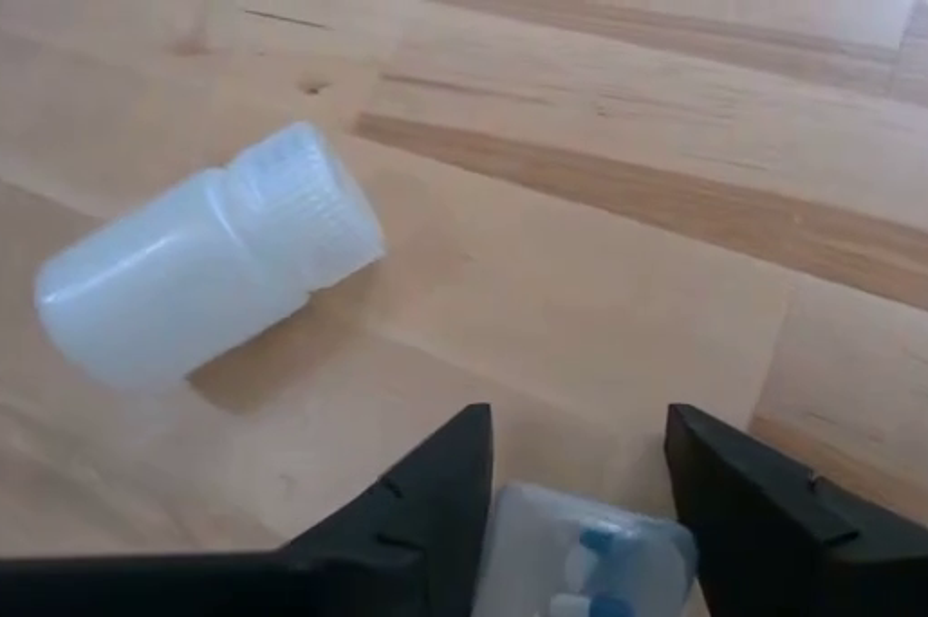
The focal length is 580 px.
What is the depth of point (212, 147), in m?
0.156
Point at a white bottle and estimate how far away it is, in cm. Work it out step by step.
Location: (206, 258)
Opposite edges: (162, 194), (250, 338)
Apparent span = sqrt((250 - 162)^2 + (338 - 194)^2) = 169 px
Physical span: about 3.2 cm
Depth = focal length * physical span / apparent span = 580 * 3.2 / 169 = 11.0 cm
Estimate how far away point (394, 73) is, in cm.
15.2
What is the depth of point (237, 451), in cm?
12.9
